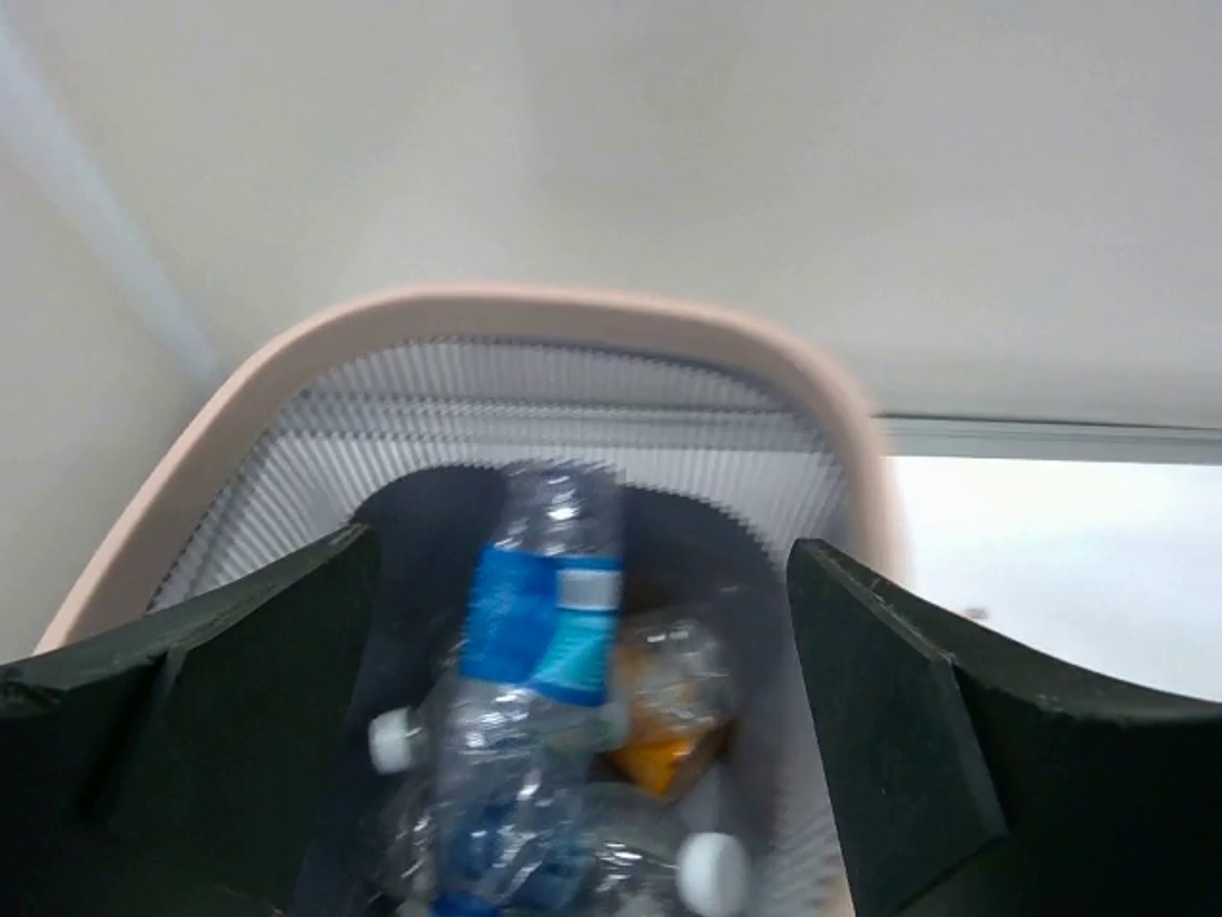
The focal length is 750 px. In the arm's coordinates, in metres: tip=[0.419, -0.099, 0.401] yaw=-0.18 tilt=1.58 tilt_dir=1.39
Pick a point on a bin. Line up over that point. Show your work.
Bin: pixel (707, 402)
Where the gripper would land: (592, 834)
Offset right in the picture ≈ 0.048 m
Offset up in the picture ≈ 0.149 m
Picture right, in the arm's axes = (cos(yaw), sin(yaw)) = (cos(-0.18), sin(-0.18)) = (0.984, -0.179)
Picture up, in the arm's axes = (-sin(yaw), cos(yaw)) = (0.179, 0.984)
Move = offset right × picture right + offset up × picture up = 0.048 × (0.984, -0.179) + 0.149 × (0.179, 0.984) = (0.074, 0.138) m
Goal = tip + move = (0.419, -0.099) + (0.074, 0.138) = (0.493, 0.039) m
Length of the move = √(0.074² + 0.138²) = 0.157 m
Lined up before moving (within 0.02 m)? 0.157 ≥ 0.02, so no
